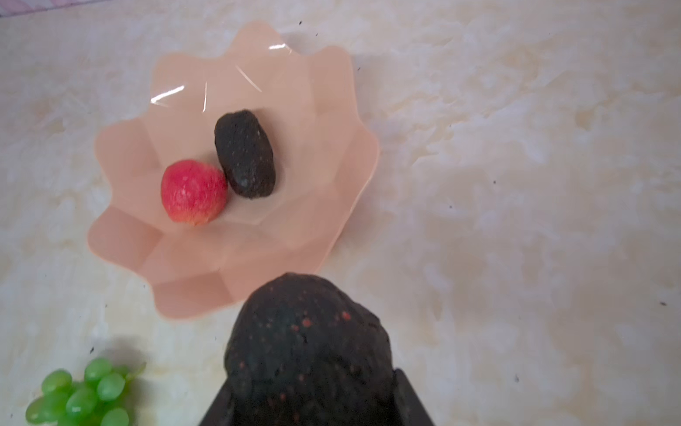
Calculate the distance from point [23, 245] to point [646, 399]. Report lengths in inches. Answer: approximately 22.6 inches
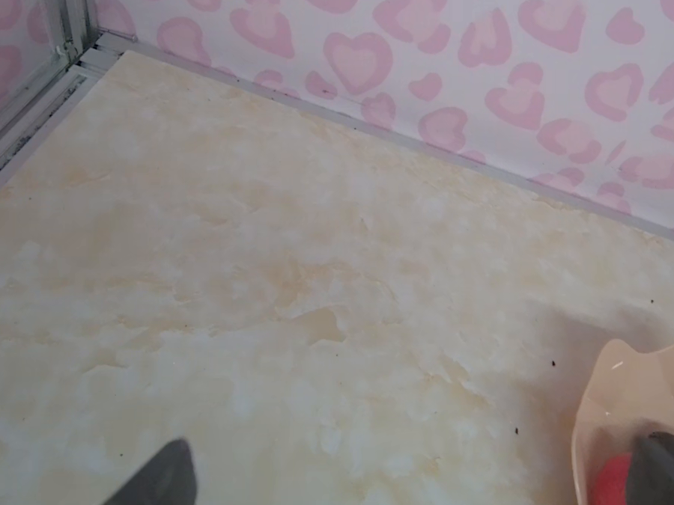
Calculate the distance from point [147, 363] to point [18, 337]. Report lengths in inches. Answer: approximately 3.2 inches
